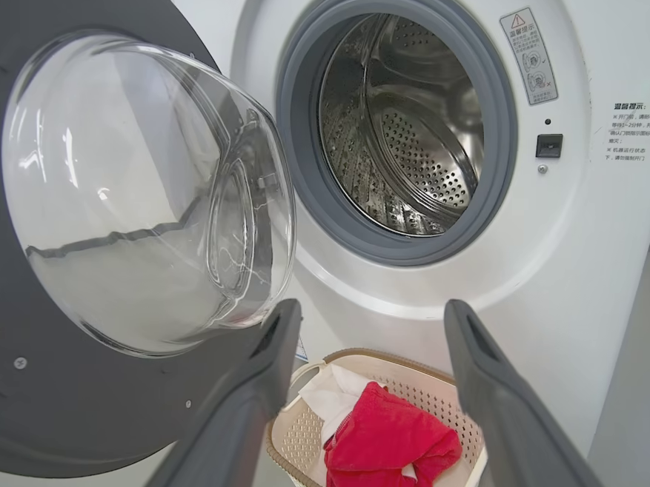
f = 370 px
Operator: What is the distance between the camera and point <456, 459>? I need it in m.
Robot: 0.477 m
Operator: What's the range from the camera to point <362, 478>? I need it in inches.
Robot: 17.8 in
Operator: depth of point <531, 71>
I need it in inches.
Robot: 12.8 in
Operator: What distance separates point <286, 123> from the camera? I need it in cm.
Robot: 53.6 cm
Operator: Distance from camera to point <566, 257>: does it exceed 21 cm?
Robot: yes
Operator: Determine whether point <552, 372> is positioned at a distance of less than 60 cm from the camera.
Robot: yes
